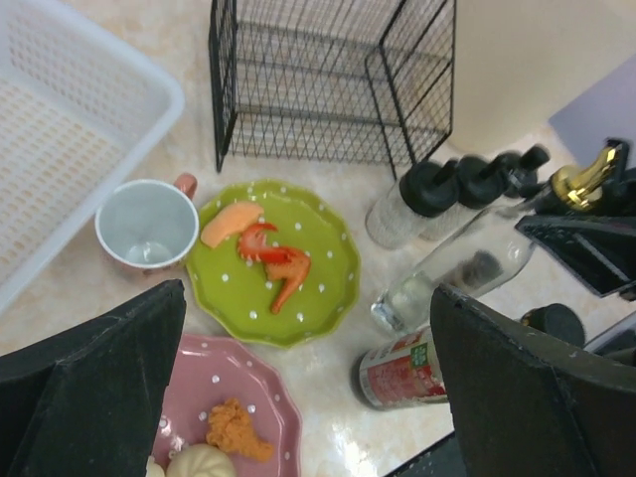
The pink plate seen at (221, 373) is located 29.4 cm from the end effector's fingertips.
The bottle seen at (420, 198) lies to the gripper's right.
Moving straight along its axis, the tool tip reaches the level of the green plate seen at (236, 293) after 16.5 cm.
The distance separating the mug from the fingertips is 29.9 cm.
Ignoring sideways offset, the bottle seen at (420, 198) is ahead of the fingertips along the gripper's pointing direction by 24.4 cm.
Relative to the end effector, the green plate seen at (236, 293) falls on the left.
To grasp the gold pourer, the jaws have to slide right.
